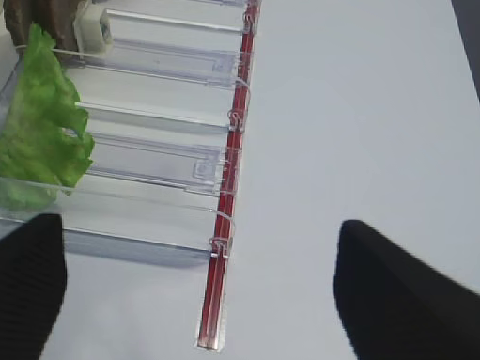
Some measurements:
At what distance from the camera does the red strip at (228, 211) appear? A rough figure will do.
Answer:
32 cm
Please say whether the red strip at (228, 211) lies to the right of the robot's hand.
Answer:
yes
